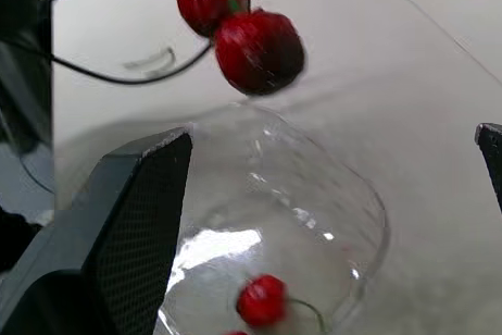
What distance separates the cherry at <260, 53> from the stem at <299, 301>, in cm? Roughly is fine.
20 cm
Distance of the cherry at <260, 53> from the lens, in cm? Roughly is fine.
13 cm
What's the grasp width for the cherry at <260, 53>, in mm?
26 mm
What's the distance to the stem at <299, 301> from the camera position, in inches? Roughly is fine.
10 in
